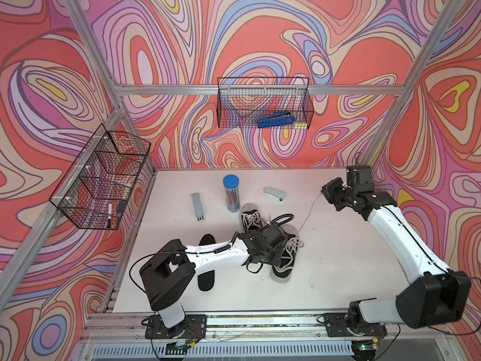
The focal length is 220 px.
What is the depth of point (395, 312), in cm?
50.6
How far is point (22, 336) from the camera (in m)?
0.544
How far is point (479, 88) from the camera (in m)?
0.627
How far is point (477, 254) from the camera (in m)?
0.638
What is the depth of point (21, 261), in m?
0.516
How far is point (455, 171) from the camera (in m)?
0.703
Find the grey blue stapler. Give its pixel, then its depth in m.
(277, 195), 1.064 m
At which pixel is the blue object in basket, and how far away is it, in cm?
(286, 118), 88.2 cm
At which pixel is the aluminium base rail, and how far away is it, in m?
(252, 334), 0.740 m
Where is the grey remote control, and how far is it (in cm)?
(199, 210), 97.6 cm
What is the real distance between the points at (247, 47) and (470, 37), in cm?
68.9
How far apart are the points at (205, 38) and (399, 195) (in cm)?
101.6
